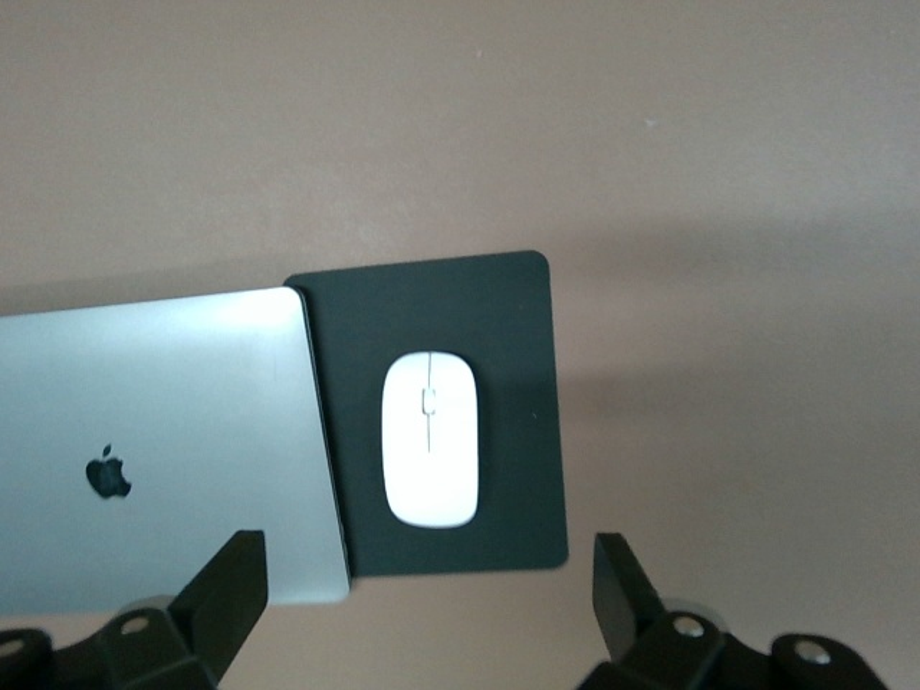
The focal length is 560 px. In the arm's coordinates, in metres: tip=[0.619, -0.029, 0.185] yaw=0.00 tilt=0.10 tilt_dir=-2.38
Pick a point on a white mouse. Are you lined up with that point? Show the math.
White mouse: at (429, 387)
Spot straight below the gripper: (469, 408)
Offset right in the picture ≈ -0.024 m
Offset up in the picture ≈ 0.013 m
Picture right, in the arm's axes = (cos(yaw), sin(yaw)) = (cos(0.00), sin(0.00)) = (1.000, 0.000)
Picture up, in the arm's axes = (-sin(yaw), cos(yaw)) = (0.000, 1.000)
Move = offset right · picture right + offset up · picture up = -0.024 · (1.000, 0.000) + 0.013 · (0.000, 1.000) = (-0.024, 0.013) m
New position = tip + move = (0.619, -0.029) + (-0.024, 0.013) = (0.595, -0.016) m
Length of the move = √((-0.024)² + 0.013²) = 0.027 m
Lined up (within 0.02 m)? 0.027 ≥ 0.02, so no
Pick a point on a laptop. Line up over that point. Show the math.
Laptop: at (161, 423)
Spot straight below the gripper: (469, 408)
Offset right in the picture ≈ -0.197 m
Offset up in the picture ≈ -0.011 m
Picture right, in the arm's axes = (cos(yaw), sin(yaw)) = (cos(0.00), sin(0.00)) = (1.000, 0.000)
Picture up, in the arm's axes = (-sin(yaw), cos(yaw)) = (0.000, 1.000)
Move = offset right · picture right + offset up · picture up = -0.197 · (1.000, 0.000) + (-0.011) · (0.000, 1.000) = (-0.197, -0.011) m
New position = tip + move = (0.619, -0.029) + (-0.197, -0.011) = (0.422, -0.040) m
Length of the move = √((-0.197)² + (-0.011)²) = 0.197 m
Lined up to begin with (within 0.02 m)? 0.197 ≥ 0.02, so no
